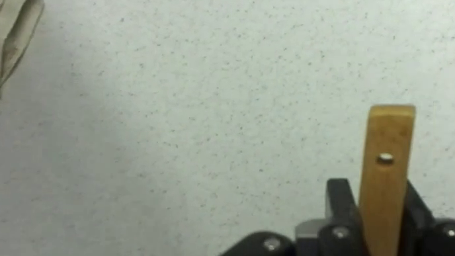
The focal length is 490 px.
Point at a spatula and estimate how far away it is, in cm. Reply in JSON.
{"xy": [385, 190], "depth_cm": 13.9}
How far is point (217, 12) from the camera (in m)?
0.348
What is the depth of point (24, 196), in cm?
38.4
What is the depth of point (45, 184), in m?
0.380
